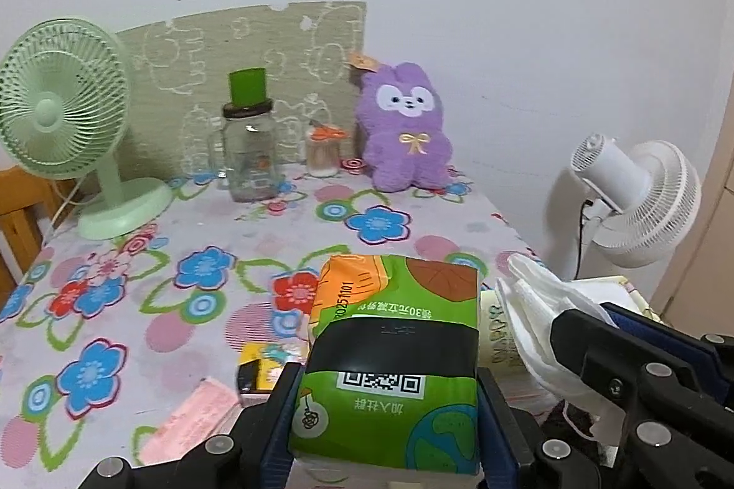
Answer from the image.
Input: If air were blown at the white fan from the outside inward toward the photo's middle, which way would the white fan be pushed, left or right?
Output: Left
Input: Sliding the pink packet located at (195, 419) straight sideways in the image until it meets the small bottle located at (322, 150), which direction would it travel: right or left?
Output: Right
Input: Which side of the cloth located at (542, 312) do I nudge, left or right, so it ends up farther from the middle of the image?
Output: Left
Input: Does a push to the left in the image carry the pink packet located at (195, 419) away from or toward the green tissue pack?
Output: Away from
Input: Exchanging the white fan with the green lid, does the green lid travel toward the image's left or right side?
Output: Right
